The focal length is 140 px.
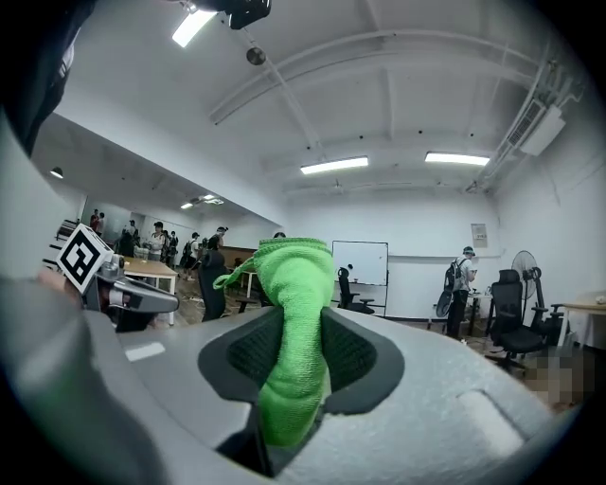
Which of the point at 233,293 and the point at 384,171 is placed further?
the point at 233,293

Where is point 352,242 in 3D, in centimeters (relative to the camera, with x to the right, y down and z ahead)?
(105.6, 11.6, 302.6)

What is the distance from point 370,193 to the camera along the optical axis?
3.296 m

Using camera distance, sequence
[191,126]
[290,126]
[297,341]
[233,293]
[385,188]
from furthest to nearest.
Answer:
1. [233,293]
2. [385,188]
3. [290,126]
4. [191,126]
5. [297,341]

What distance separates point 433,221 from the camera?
254.3 cm

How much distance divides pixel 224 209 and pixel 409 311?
270.50 inches

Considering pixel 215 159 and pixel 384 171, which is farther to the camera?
pixel 384 171

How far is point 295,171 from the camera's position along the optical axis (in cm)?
329.2

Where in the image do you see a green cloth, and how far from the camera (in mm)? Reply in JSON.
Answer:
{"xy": [293, 289], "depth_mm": 98}

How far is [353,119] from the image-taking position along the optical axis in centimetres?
186.1

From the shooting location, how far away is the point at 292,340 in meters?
0.083

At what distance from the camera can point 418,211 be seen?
2733 mm

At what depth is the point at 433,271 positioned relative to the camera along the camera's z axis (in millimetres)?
2408

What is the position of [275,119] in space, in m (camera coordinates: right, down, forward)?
(-0.497, -2.009, 2.012)

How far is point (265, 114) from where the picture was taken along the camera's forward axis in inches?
74.59

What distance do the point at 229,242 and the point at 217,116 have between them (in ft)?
13.798

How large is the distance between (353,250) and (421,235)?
62.47 inches

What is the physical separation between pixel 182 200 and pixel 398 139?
7.135m
